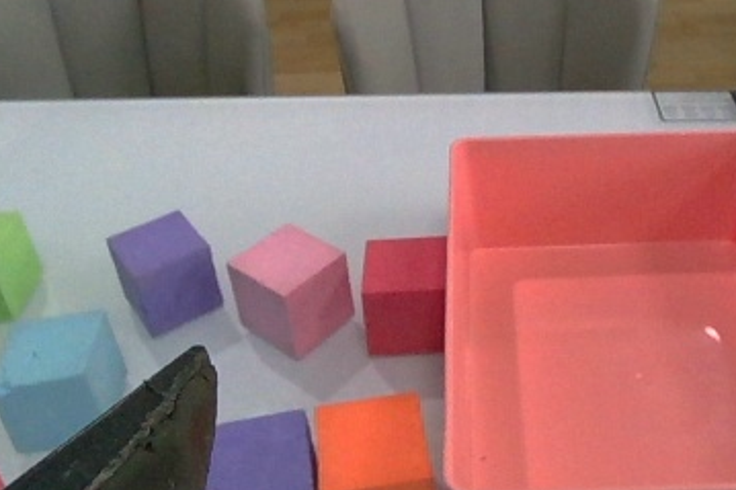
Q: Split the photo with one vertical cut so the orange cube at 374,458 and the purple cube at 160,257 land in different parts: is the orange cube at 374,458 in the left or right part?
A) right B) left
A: A
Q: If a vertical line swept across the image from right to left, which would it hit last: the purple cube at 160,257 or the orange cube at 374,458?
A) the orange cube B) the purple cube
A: B
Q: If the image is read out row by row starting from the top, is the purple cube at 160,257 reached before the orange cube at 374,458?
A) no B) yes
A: B
